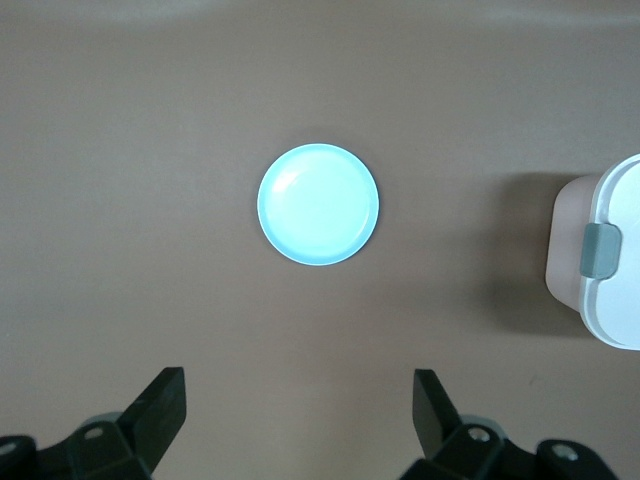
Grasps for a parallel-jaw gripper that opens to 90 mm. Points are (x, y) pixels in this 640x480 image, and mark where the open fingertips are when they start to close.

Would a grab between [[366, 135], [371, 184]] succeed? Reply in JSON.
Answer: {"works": false, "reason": "finger_hits_object"}

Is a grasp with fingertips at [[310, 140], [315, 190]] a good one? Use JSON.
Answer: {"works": true}

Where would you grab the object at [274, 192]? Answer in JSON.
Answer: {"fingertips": [[301, 140], [314, 192]]}

